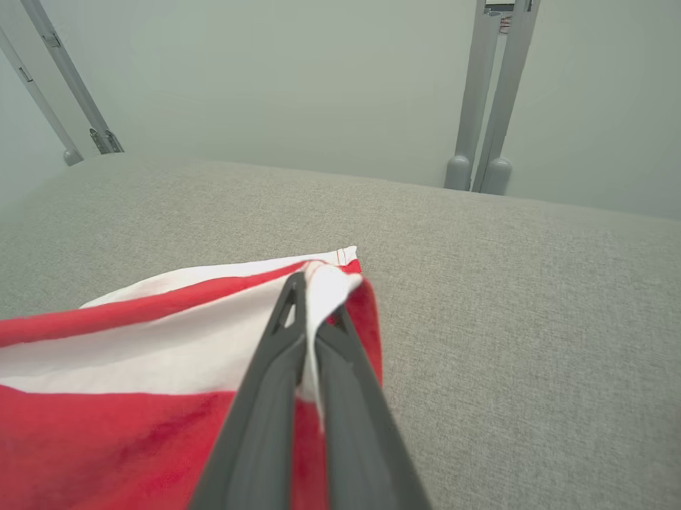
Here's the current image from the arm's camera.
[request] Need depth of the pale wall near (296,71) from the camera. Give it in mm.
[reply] 669 millimetres, roughly.
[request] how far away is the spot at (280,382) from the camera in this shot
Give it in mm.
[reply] The spot at (280,382) sits about 68 millimetres away.
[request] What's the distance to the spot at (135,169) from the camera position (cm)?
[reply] I'd estimate 51 centimetres.
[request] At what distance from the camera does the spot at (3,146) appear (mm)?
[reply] Estimated at 740 millimetres.
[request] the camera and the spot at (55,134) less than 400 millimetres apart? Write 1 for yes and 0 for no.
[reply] 0
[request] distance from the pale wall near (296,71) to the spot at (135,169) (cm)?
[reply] I get 36 centimetres.
